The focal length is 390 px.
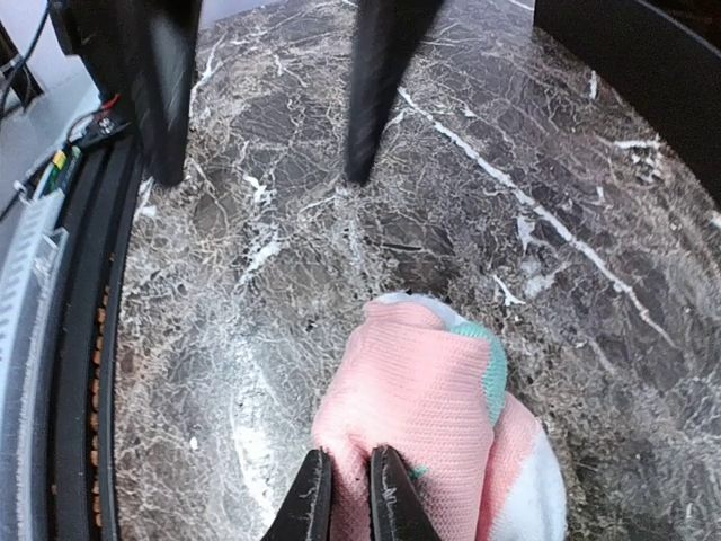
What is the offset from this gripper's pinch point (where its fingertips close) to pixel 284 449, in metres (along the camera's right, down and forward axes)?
(-0.024, 0.012, 0.035)

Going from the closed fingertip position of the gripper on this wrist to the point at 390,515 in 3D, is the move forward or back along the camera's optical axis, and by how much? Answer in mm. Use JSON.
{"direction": "back", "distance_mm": 34}

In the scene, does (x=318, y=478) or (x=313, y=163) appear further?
(x=313, y=163)

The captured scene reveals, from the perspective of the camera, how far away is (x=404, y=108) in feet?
0.754

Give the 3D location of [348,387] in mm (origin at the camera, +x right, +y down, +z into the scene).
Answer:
(0, 30, 98)

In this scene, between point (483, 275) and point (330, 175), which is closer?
point (483, 275)

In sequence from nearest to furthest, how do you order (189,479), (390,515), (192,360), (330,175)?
1. (390,515)
2. (189,479)
3. (192,360)
4. (330,175)

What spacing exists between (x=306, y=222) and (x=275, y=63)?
19.6 centimetres

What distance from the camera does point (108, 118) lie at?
283 millimetres

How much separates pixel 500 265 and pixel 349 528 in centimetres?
12.6

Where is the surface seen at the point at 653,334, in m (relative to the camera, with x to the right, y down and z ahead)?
(0.129, 0.027, 0.127)

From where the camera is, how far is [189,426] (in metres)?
0.137

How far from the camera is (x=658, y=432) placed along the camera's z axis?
106 millimetres

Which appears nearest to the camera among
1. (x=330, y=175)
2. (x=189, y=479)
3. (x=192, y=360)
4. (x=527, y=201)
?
(x=189, y=479)

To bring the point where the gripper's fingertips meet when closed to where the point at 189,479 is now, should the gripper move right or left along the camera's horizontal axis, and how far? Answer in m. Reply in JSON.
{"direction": "left", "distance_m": 0.062}

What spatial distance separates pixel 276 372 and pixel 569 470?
116 millimetres

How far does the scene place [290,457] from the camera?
0.415 feet

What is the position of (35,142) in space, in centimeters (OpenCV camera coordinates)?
(-36.2, -14.8, 32.5)

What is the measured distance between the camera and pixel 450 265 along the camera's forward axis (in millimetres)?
161

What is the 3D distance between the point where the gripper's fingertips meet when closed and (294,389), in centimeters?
5.3

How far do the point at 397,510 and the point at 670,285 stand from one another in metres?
0.164

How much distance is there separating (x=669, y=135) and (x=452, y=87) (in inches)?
6.10

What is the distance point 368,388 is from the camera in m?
0.095

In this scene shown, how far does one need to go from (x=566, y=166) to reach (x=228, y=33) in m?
0.389

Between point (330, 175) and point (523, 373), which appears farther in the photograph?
point (330, 175)

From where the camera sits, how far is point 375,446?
0.285 ft

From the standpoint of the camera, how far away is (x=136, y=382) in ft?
0.494
